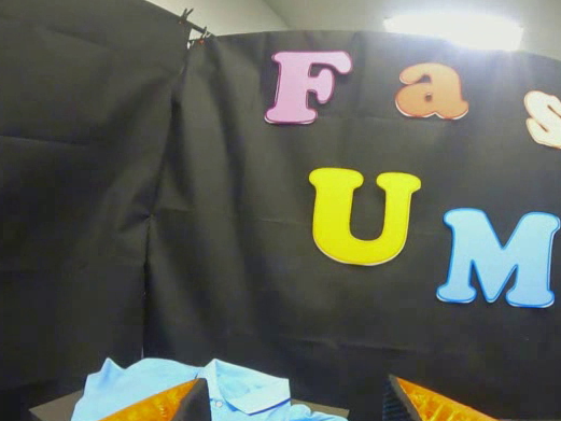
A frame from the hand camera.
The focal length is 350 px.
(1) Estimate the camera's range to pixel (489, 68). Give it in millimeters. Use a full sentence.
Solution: From the lens, pixel (489, 68) is about 911 mm away.
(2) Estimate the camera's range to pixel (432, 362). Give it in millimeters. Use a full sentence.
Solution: From the lens, pixel (432, 362) is about 820 mm away.
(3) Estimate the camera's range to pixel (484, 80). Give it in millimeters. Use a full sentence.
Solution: From the lens, pixel (484, 80) is about 911 mm away.
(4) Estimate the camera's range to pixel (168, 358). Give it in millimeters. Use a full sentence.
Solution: From the lens, pixel (168, 358) is about 931 mm away.
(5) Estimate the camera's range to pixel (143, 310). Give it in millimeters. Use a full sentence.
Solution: From the lens, pixel (143, 310) is about 961 mm away.
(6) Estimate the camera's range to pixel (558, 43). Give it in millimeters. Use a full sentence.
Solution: From the lens, pixel (558, 43) is about 1753 mm away.
